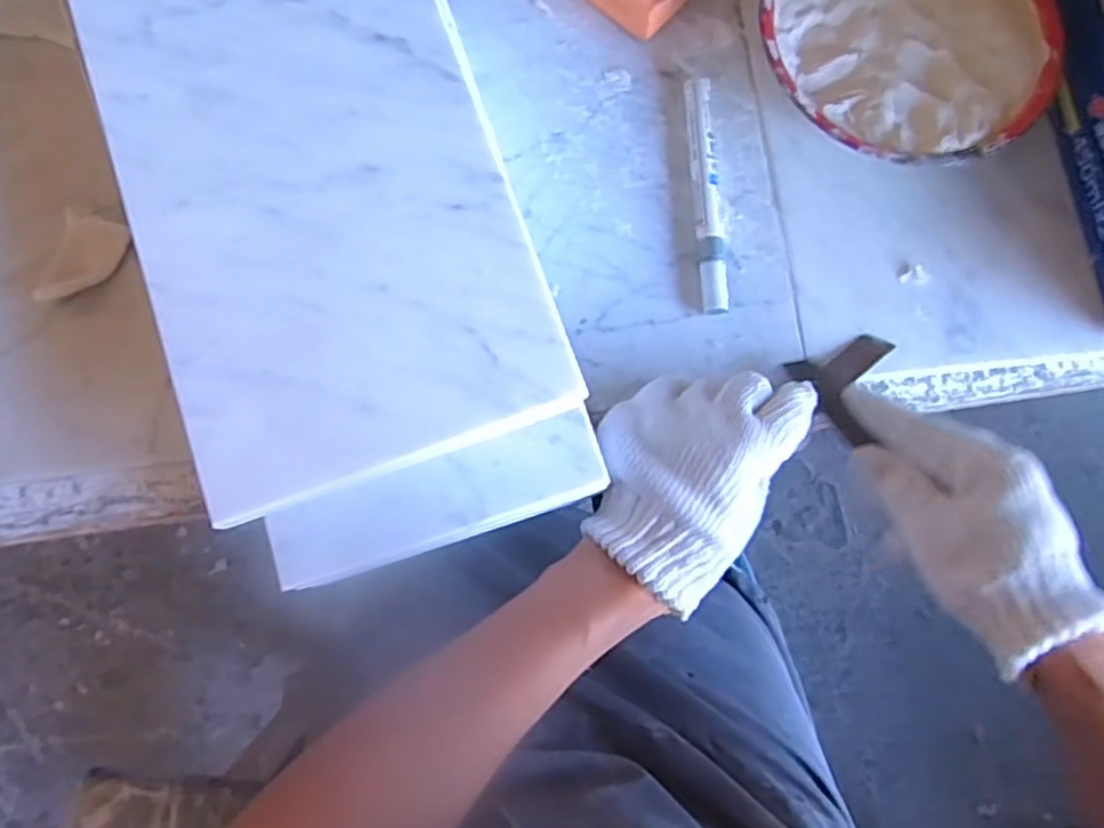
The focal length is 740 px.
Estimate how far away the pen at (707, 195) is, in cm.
42.8
